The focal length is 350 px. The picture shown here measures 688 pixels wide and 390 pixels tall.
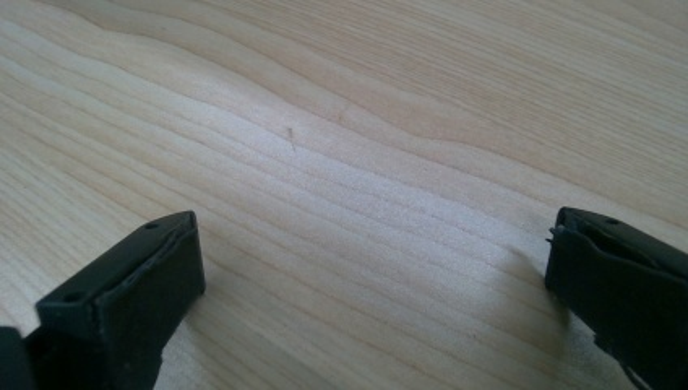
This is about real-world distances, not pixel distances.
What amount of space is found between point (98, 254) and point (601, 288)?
12.4cm

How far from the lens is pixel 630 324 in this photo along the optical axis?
63 millimetres

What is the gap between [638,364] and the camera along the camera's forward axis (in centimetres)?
6.2

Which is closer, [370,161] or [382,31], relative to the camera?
[370,161]

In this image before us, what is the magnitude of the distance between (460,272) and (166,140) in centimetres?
10.2

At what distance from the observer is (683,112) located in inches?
4.87

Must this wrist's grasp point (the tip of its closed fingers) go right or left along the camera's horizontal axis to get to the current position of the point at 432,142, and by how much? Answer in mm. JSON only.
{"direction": "right", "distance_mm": 21}

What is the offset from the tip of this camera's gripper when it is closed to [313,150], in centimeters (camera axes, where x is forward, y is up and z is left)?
(0.3, 2.1, 1.8)

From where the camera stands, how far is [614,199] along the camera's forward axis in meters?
0.108

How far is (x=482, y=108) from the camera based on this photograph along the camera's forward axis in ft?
0.408

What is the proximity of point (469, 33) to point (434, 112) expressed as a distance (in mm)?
46

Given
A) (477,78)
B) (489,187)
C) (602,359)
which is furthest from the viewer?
(477,78)

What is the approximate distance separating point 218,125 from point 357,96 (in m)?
0.050

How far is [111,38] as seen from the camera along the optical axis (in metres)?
0.140

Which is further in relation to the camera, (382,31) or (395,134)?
(382,31)

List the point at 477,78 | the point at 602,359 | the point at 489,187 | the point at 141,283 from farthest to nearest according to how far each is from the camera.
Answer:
the point at 477,78 > the point at 489,187 > the point at 602,359 > the point at 141,283

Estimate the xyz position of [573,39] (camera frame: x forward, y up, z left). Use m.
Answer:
(0.141, 0.062, -0.093)

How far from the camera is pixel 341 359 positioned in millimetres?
88

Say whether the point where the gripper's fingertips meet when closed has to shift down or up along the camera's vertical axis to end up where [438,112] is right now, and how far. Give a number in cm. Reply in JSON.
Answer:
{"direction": "up", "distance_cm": 3.5}

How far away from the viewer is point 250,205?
4.20 inches

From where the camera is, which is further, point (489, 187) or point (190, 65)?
point (190, 65)

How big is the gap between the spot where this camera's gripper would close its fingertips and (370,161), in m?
0.017

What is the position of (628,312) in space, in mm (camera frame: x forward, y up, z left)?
(63, -21, -52)

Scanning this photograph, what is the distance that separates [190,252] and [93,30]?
12.4 cm

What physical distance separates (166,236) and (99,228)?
50 millimetres

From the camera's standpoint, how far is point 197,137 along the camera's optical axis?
0.118m

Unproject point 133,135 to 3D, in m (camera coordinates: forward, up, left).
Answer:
(0.119, 0.020, 0.071)
